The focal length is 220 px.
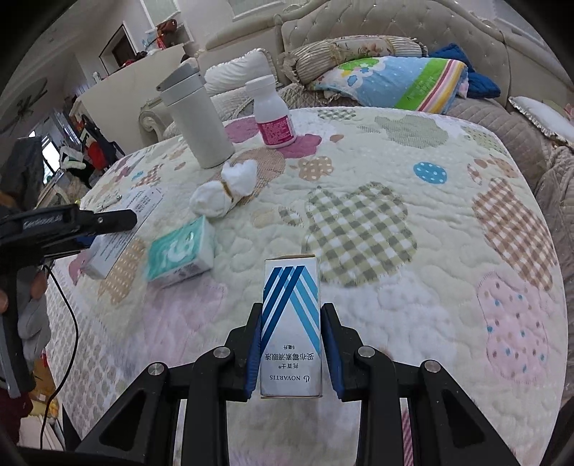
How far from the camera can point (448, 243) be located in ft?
0.486

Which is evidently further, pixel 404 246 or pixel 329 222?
pixel 329 222

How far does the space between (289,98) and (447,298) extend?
992mm

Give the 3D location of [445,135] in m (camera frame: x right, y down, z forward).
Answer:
(0.232, -0.176, 0.230)

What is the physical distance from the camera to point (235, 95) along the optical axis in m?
1.074

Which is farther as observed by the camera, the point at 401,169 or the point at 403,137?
the point at 403,137

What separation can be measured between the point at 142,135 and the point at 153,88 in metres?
0.432

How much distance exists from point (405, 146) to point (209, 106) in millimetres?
273

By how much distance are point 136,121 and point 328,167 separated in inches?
70.11

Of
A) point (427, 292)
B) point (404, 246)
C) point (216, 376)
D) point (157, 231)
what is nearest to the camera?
point (216, 376)

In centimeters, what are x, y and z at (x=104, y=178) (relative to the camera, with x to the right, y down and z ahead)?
(-73.0, -30.5, 61.3)

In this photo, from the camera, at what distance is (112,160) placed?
1116mm

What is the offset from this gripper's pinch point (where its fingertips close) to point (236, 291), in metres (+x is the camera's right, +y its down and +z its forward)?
(-0.043, -0.006, 0.046)

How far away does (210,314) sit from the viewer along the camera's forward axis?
170mm

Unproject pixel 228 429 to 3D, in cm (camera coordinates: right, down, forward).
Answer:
(-4.1, 12.0, 11.3)

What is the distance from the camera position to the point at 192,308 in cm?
17.8

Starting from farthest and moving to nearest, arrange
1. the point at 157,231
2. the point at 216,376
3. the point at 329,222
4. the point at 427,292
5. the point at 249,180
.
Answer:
the point at 157,231
the point at 249,180
the point at 329,222
the point at 427,292
the point at 216,376

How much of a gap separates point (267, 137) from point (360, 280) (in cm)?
24.0

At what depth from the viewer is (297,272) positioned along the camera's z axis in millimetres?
111

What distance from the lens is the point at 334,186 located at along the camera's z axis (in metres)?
0.217

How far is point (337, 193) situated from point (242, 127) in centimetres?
30.5

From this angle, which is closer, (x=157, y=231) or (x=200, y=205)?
(x=200, y=205)

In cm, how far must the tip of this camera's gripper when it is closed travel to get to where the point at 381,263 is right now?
8.0

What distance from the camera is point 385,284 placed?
0.147 m

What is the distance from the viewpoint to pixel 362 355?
7.5 cm

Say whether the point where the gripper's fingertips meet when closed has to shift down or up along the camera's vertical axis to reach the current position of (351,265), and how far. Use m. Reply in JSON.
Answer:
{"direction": "up", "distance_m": 0.028}

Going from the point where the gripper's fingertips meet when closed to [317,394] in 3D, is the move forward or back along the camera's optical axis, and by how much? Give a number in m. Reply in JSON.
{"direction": "back", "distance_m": 0.046}
